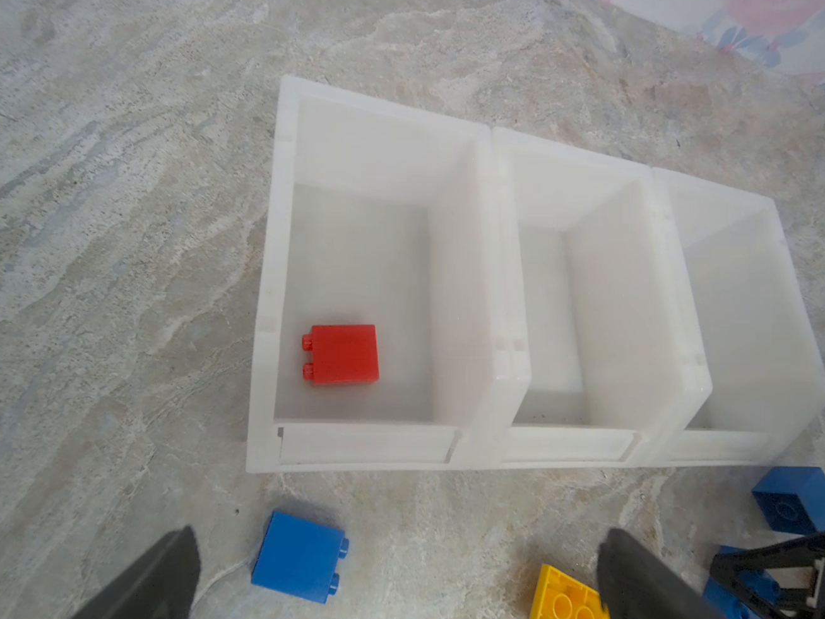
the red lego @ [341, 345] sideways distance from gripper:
33 millimeters to the left
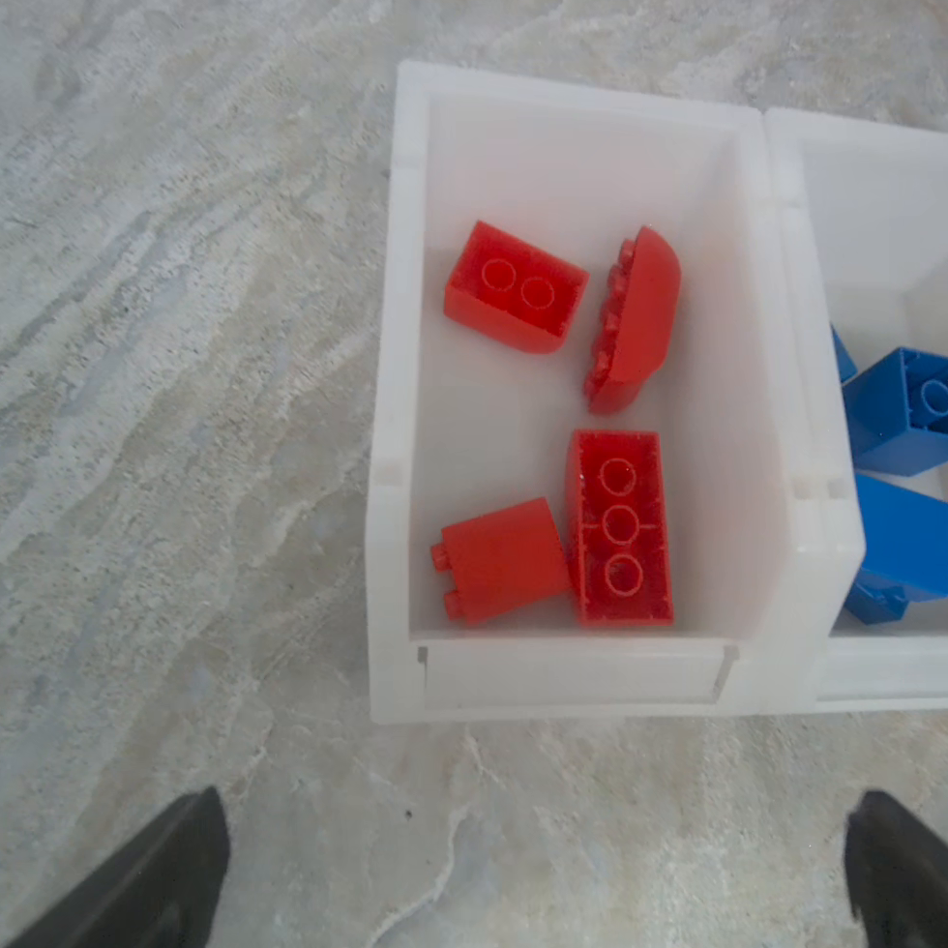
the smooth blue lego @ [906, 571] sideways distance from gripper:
121 millimeters to the right
